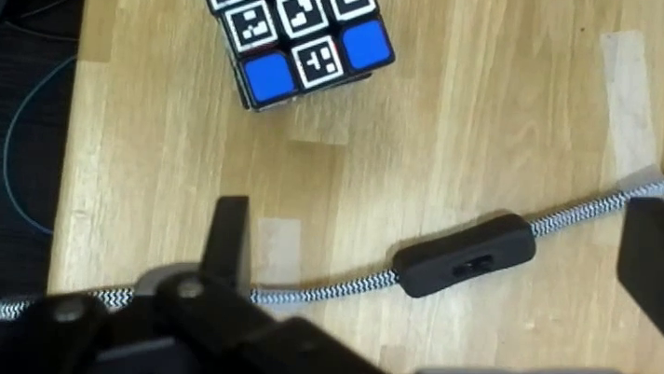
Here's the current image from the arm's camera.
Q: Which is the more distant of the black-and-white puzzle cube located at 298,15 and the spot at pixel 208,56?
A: spot at pixel 208,56
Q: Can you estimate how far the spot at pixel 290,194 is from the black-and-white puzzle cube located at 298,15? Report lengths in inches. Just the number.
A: 3.5
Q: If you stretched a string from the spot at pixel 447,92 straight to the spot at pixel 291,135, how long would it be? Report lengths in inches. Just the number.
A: 2.8
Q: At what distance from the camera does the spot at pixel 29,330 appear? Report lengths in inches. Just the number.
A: 4.1
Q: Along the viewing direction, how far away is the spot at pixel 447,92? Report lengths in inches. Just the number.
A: 11.8
